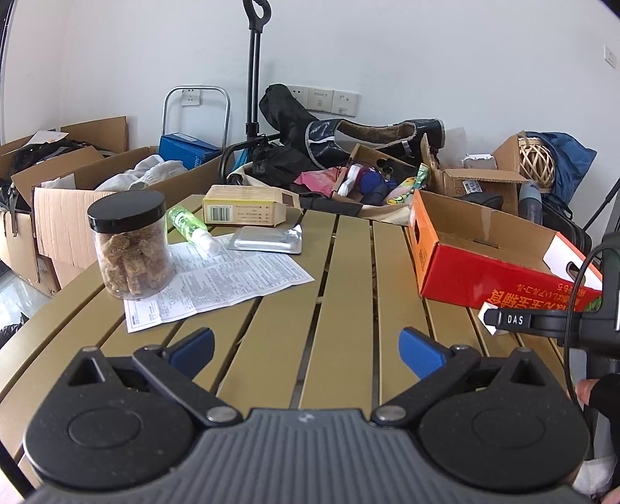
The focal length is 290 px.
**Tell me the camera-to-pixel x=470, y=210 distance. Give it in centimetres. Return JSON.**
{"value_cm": 47.2}

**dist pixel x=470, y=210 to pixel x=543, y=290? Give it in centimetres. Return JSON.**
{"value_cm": 23.9}

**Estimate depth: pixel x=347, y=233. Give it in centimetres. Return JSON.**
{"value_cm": 45.7}

